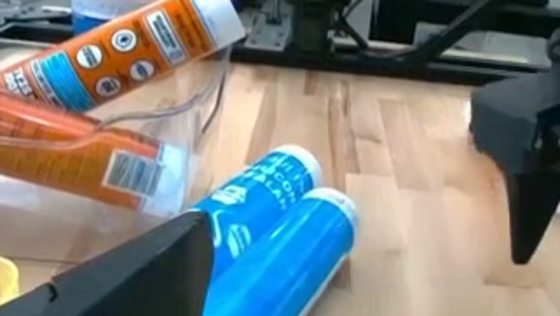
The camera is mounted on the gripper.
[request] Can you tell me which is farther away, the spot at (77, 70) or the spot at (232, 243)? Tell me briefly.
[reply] The spot at (77, 70) lies farther out.
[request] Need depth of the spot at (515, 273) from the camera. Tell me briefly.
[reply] Maybe 36.7 centimeters.
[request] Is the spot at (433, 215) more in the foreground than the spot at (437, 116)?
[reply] yes
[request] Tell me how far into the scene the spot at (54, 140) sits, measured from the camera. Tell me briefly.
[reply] I'd estimate 33.7 centimeters.
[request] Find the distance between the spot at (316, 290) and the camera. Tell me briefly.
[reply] 31.1 centimeters or so.
